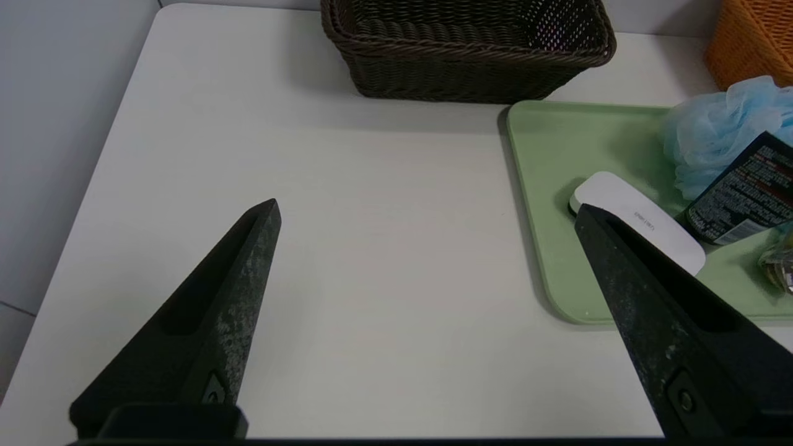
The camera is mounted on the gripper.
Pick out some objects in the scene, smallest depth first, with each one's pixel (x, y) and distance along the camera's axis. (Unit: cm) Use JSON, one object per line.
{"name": "dark brown wicker basket", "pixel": [499, 51], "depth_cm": 37.7}
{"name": "green tray", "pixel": [556, 147], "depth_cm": 45.1}
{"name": "orange wicker basket", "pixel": [751, 38], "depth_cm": 47.6}

